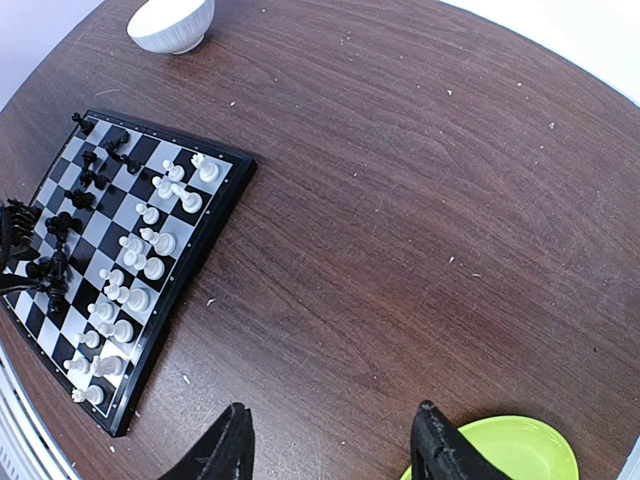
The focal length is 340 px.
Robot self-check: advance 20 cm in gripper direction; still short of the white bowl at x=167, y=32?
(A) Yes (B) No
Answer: A
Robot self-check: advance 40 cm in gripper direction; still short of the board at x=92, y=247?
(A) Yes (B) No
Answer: B
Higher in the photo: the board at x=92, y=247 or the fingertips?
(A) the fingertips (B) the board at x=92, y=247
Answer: B
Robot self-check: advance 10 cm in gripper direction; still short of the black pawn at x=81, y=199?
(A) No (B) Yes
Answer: B
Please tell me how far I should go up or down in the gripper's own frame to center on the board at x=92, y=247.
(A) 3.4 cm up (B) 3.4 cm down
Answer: B
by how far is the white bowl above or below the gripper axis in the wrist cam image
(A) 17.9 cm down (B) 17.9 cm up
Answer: B
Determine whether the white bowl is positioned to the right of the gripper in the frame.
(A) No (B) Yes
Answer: A
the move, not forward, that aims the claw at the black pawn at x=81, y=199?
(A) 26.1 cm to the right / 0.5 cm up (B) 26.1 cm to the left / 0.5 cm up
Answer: B
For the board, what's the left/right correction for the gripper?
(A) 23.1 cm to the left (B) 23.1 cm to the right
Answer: A
